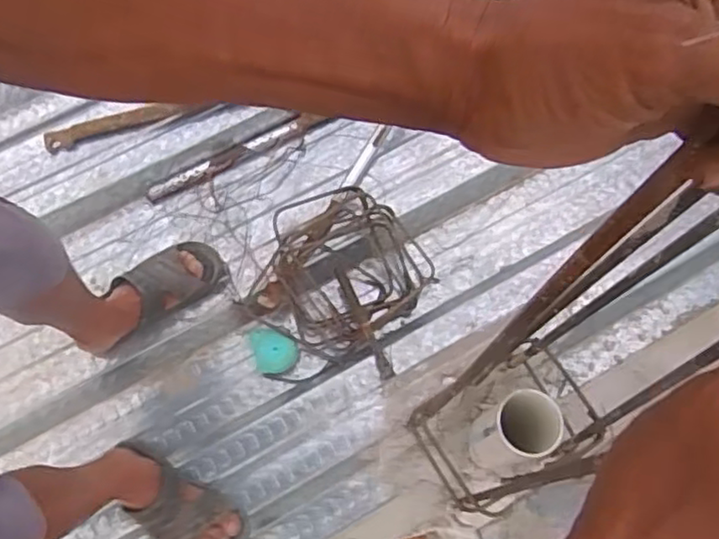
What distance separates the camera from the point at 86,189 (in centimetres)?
124.7

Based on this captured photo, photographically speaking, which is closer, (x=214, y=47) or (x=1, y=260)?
(x=214, y=47)

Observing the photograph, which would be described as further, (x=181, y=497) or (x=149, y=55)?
(x=181, y=497)

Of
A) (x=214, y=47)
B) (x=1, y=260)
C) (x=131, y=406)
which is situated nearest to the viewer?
(x=214, y=47)

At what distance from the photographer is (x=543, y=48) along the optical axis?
0.192m

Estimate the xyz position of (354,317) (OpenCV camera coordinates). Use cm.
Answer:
(-1.0, 8.7, 118.9)

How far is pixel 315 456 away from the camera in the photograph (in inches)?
42.88

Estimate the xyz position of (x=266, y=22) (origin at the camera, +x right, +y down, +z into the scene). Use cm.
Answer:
(-3.2, -8.6, 22.9)

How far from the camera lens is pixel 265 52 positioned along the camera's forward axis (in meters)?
0.234

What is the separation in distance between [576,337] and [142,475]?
0.769 meters

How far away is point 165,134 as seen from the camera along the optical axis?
1.286m

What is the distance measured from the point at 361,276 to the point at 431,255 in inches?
5.52

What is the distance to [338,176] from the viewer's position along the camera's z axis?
1.265m

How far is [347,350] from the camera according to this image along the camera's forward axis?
1177 millimetres

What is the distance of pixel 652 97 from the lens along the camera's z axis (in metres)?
0.182

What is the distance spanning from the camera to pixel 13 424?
1.155 m

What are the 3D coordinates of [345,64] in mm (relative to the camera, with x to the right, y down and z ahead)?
(-5, -71, 227)

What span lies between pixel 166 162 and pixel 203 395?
463 millimetres

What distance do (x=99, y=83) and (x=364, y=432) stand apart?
916 millimetres

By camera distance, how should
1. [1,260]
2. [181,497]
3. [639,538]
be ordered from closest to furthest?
[639,538]
[1,260]
[181,497]

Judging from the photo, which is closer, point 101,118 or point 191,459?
point 191,459

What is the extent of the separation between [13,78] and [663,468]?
0.287 m

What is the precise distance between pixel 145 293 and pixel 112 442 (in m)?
0.271
